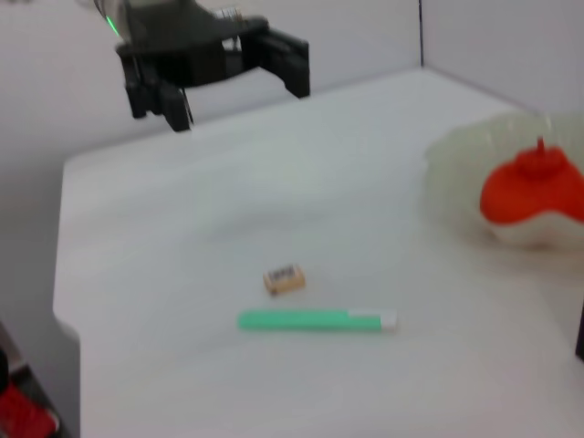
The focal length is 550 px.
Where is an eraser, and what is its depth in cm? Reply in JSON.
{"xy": [284, 278], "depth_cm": 46.9}
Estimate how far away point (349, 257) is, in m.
0.502
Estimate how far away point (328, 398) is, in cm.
36.9
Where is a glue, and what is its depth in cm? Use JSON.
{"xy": [315, 319], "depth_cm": 42.7}
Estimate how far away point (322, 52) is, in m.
0.879
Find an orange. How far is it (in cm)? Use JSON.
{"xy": [534, 187], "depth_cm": 45.9}
